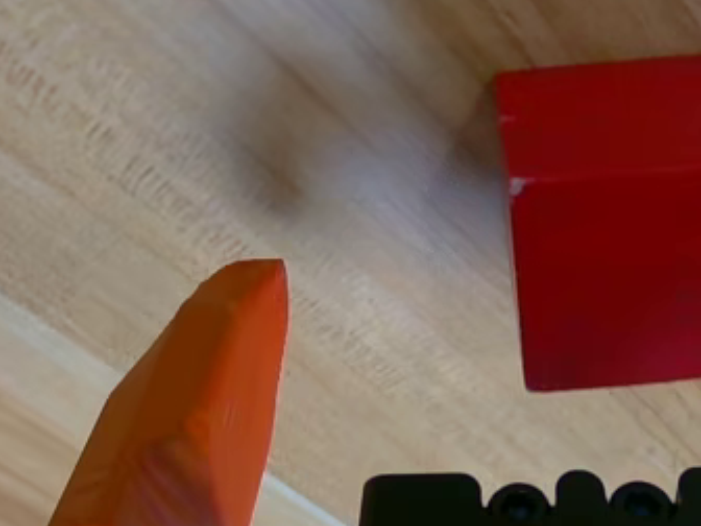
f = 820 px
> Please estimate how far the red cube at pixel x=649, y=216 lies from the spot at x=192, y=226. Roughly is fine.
9 centimeters
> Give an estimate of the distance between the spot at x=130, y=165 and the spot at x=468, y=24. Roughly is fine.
7 centimeters
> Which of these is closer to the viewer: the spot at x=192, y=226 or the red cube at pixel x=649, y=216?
the red cube at pixel x=649, y=216
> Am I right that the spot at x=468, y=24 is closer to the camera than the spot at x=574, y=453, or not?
yes
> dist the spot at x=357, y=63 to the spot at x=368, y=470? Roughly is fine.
10 centimeters
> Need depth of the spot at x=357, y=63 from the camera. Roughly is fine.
14 centimeters
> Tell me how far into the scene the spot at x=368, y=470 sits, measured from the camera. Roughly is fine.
20 centimeters
